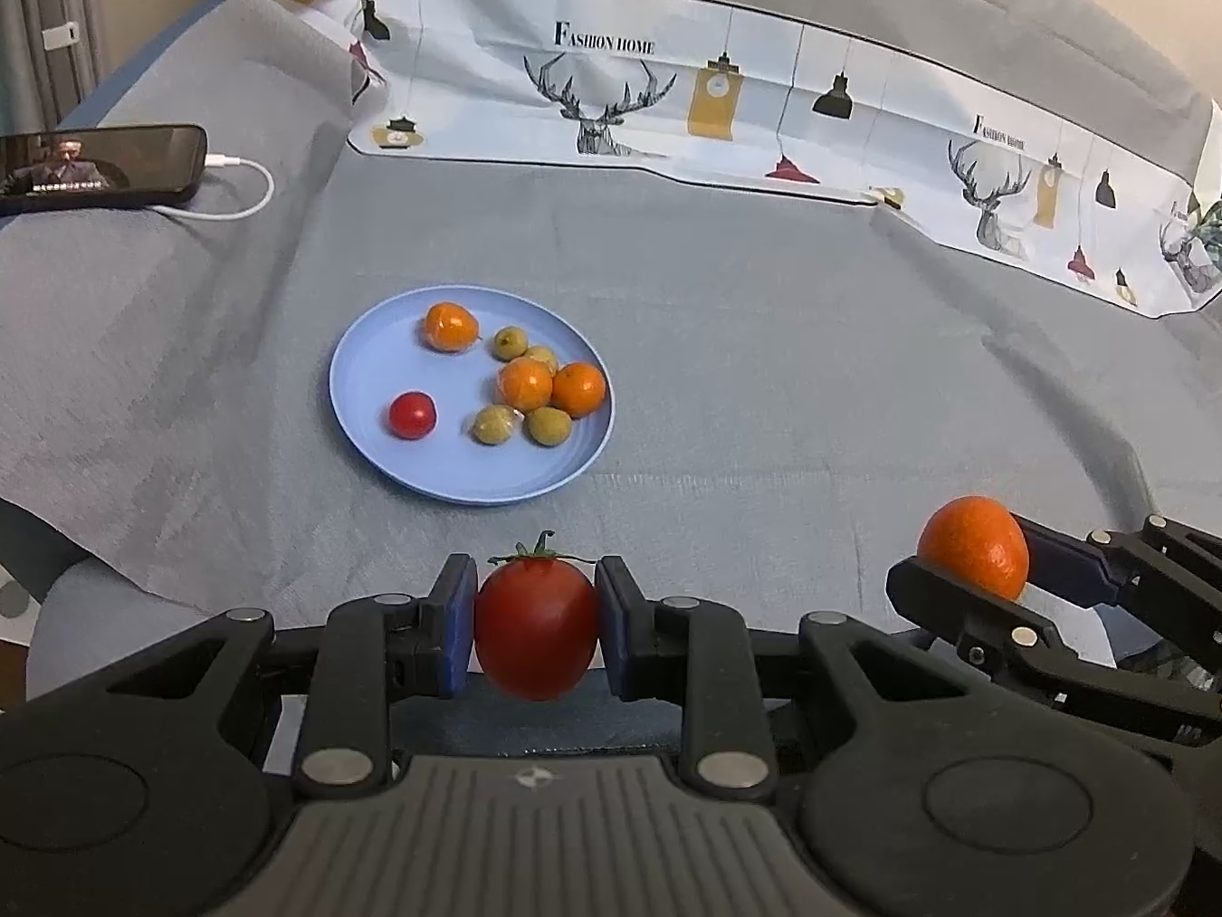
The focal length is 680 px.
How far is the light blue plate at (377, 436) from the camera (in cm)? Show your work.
True size ≈ 19.5 cm
Edges: (329, 366), (614, 426)
Size in pixels = √((614 − 329)² + (426 − 366)²) = 291 px
Distance from the camera = focal length × true size ÷ size in pixels = 680 × 19.5 ÷ 291 = 45.6 cm
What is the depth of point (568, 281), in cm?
57.6
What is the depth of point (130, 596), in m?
0.26
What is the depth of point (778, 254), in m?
0.66
